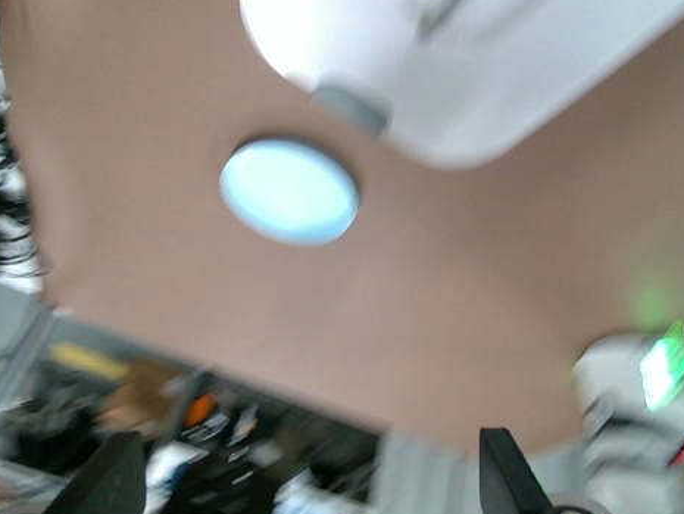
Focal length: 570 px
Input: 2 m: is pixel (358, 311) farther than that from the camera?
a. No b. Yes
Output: a. No
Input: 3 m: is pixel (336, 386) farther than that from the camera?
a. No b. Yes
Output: a. No
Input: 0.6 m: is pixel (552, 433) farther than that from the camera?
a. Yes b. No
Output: a. Yes
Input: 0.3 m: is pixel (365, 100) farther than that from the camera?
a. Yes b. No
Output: a. Yes
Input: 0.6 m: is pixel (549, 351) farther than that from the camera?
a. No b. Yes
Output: b. Yes
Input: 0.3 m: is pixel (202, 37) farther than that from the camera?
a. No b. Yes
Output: b. Yes
